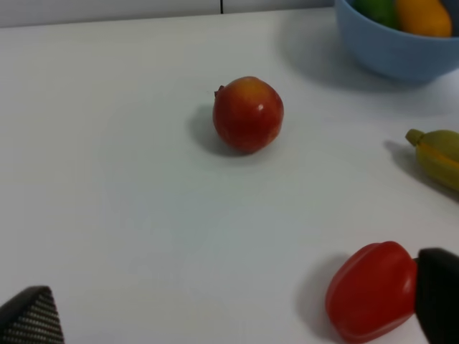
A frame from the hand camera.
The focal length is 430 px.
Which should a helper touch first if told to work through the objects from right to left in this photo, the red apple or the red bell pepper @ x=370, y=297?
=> the red bell pepper
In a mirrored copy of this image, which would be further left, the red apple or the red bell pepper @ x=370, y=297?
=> the red bell pepper
